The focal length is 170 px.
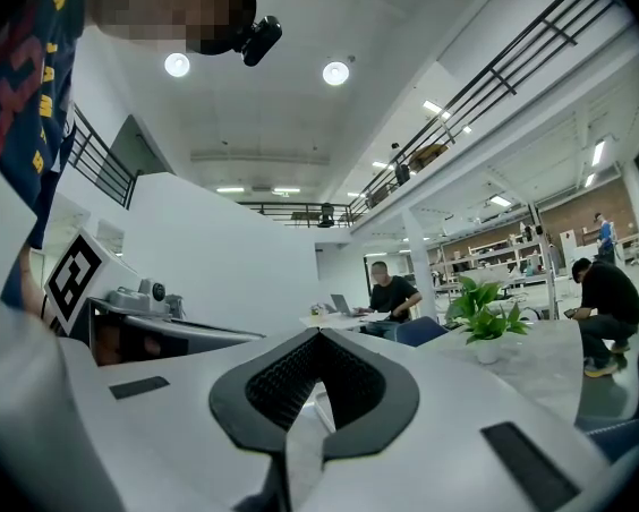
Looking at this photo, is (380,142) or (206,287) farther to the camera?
(380,142)

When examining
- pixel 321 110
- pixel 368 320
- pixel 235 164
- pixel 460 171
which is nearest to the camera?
pixel 368 320

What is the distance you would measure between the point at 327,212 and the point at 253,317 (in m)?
4.158

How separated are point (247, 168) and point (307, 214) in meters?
3.478

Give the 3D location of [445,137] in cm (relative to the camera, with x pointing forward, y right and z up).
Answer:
(251.4, 255.5, 232.1)

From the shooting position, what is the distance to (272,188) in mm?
7524

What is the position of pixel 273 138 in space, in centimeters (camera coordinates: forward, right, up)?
(517.8, -163.2, 414.6)

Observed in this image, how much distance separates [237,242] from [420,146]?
4.405 metres

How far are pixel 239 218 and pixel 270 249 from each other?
0.868 metres

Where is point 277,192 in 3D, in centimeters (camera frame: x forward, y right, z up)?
(763.7, -201.7, 301.9)

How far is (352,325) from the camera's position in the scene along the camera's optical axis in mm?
1403

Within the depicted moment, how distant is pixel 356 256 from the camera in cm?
678.5

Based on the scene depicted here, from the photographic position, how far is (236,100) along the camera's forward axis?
3.469m

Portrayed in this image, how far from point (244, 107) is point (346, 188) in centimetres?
546.7

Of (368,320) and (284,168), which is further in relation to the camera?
(284,168)

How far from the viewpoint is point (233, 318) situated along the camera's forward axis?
108.60 inches

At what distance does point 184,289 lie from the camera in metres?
2.506

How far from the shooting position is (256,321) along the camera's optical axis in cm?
290.4

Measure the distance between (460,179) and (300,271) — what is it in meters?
3.271

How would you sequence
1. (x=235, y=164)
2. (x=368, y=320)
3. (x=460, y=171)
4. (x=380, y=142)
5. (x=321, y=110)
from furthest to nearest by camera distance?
(x=235, y=164) → (x=380, y=142) → (x=321, y=110) → (x=460, y=171) → (x=368, y=320)

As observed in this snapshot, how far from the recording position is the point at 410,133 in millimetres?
4533

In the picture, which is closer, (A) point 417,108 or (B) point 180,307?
(B) point 180,307

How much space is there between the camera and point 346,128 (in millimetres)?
4978
